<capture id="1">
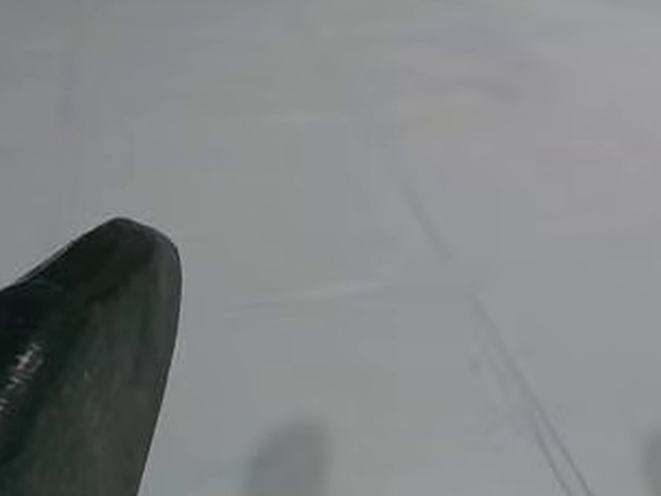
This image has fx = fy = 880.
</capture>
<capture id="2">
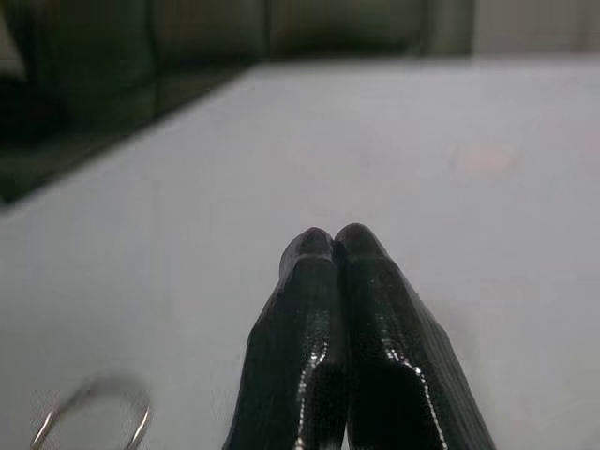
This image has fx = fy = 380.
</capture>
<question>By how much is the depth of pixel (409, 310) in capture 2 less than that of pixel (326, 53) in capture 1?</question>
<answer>13.6 in</answer>
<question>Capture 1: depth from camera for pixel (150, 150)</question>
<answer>11.7 in</answer>
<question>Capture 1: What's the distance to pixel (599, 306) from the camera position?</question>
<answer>9.2 in</answer>
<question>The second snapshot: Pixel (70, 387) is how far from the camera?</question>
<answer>6.1 in</answer>
